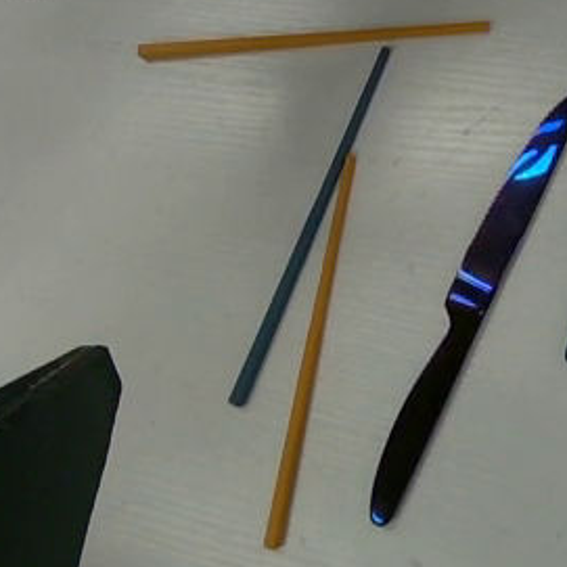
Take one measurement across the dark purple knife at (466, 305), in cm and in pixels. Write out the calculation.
Actual size: about 20.2 cm
Opposite edges: (370, 514), (562, 100)
Size in the image = sqrt((562 - 370)^2 + (514 - 100)^2) = 456 px
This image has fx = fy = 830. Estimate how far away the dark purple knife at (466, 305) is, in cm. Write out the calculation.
Depth = focal length * actual size / size in the image = 830 * 20.2 / 456 = 36.8 cm
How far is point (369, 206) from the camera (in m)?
0.390
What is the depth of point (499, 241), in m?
0.366
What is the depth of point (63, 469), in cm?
12.4
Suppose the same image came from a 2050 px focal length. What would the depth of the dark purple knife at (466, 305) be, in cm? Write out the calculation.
Depth = focal length * actual size / size in the image = 2050 * 20.2 / 456 = 90.8 cm
